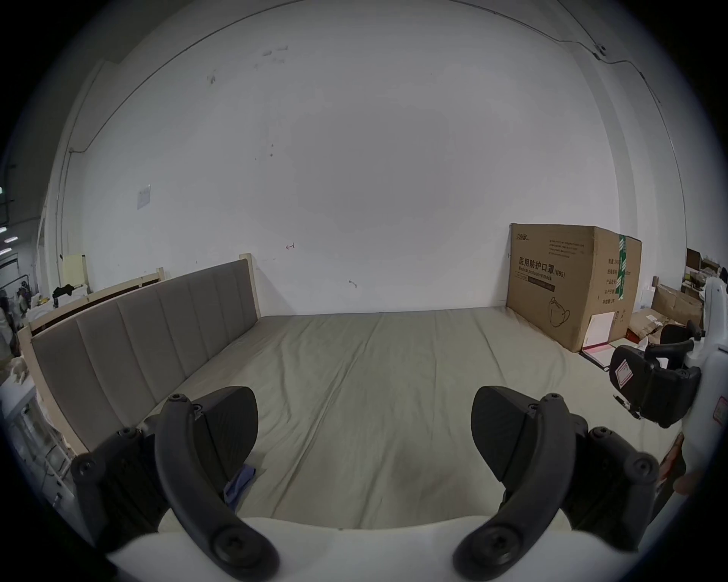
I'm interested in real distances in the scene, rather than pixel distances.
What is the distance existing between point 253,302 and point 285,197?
61.9 cm

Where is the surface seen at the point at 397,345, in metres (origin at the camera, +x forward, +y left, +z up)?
(0.805, -0.129, -0.206)

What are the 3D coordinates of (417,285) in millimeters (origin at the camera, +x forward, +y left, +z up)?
(1150, -290, 36)

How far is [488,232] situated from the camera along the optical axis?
1048mm

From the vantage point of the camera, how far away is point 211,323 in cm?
76.1

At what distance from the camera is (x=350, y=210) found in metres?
1.060

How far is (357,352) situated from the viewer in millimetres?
777

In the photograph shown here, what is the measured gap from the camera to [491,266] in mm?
1100

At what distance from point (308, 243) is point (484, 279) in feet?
3.327

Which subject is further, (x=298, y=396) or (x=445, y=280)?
(x=445, y=280)

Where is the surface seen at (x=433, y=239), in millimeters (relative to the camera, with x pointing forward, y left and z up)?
(1081, -366, 279)

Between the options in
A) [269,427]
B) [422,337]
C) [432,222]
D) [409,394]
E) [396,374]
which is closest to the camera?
[269,427]

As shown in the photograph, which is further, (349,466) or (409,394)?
(409,394)

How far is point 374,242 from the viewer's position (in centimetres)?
110.0

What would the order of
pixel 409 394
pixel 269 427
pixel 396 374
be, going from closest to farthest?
pixel 269 427 < pixel 409 394 < pixel 396 374

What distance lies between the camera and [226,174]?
100.9cm

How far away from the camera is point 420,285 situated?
45.24 inches

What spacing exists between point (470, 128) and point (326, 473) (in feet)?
5.046

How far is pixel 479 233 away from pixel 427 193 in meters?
0.362

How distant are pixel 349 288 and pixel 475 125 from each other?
1194 mm

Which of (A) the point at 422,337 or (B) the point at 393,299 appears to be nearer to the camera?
(A) the point at 422,337

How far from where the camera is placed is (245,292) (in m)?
1.051

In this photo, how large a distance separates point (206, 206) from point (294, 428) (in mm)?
1366
